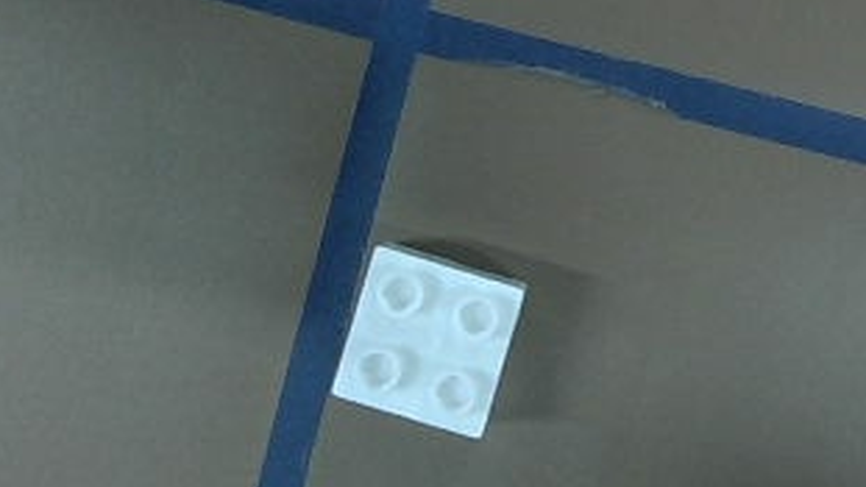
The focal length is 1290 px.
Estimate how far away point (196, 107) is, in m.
0.279
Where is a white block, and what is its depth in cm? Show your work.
Position in the image: (430, 335)
Edge pixels: (406, 415), (450, 266)
Span in the image = sqrt((450 - 406)**2 + (415 - 266)**2) = 155 px
Physical span ~ 3.1 cm
Distance from the camera = focal length * physical span / span in the image = 1290 * 3.1 / 155 = 25.8 cm
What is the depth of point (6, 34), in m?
0.280
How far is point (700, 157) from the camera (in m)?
0.279
